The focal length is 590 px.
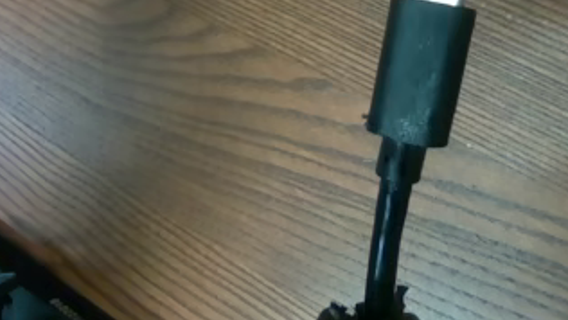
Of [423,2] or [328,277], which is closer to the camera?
[423,2]

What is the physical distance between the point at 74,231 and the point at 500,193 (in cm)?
29.0

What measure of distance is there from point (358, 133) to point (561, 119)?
0.341 ft

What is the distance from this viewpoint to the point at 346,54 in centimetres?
30.6

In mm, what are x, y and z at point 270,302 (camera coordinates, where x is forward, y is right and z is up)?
(349, -6, -82)

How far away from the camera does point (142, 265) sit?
39.7cm

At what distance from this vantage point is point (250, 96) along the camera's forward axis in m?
0.340

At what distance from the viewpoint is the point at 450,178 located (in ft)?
0.933

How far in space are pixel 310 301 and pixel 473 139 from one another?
0.131 m

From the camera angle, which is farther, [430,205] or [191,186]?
[191,186]

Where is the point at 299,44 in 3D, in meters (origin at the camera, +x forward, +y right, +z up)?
(0.320, 0.009, 0.063)

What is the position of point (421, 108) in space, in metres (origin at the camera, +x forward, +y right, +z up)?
(0.084, 0.020, 0.008)

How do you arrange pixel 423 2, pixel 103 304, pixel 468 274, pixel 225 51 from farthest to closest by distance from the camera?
pixel 103 304, pixel 225 51, pixel 468 274, pixel 423 2

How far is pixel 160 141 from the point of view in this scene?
37.8 cm

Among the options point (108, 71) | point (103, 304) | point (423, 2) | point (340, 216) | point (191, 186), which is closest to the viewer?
point (423, 2)

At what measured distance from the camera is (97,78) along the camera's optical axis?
399 millimetres

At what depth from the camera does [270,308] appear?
1.145ft

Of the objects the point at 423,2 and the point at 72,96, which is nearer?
the point at 423,2

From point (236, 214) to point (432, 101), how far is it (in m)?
0.279

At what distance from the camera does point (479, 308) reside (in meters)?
0.284

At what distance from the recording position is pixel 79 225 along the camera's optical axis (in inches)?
16.65

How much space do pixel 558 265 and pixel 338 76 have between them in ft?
0.479

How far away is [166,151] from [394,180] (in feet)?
0.984
